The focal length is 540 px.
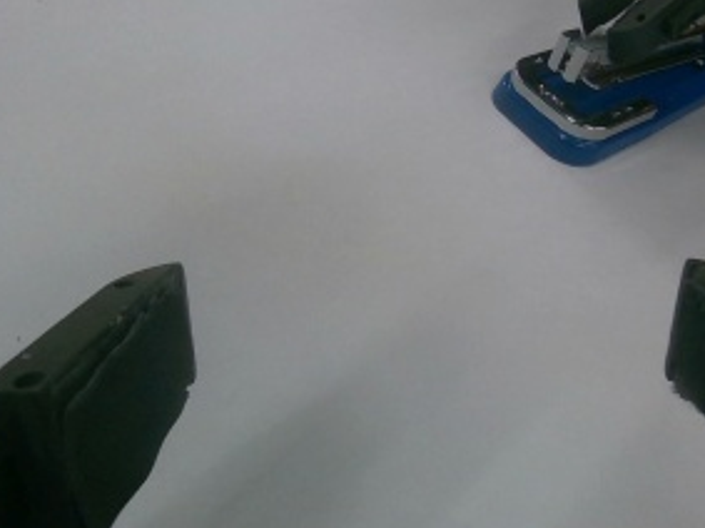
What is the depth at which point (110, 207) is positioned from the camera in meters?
0.179

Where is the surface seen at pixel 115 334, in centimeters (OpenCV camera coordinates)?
(-3.1, 0.9, 7.2)

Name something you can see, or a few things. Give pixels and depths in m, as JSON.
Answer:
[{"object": "blue stapler", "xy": [619, 100], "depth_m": 0.221}]

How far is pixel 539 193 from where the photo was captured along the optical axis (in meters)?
0.206

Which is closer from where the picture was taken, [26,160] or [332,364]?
[332,364]

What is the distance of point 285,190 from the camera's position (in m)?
0.192

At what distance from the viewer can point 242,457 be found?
137 mm

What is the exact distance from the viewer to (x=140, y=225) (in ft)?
0.579

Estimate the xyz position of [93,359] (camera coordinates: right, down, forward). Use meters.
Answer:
(-0.031, 0.012, 0.067)

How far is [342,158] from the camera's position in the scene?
205 millimetres

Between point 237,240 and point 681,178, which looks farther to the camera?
point 681,178

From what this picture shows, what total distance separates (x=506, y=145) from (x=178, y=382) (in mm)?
177

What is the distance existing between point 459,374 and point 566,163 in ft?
0.367

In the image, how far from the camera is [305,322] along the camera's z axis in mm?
161

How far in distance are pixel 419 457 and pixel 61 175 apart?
148mm

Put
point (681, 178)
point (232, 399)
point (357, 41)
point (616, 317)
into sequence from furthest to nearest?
point (357, 41) → point (681, 178) → point (616, 317) → point (232, 399)

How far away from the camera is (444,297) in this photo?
17.2cm

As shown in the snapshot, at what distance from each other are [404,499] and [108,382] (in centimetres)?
9.0
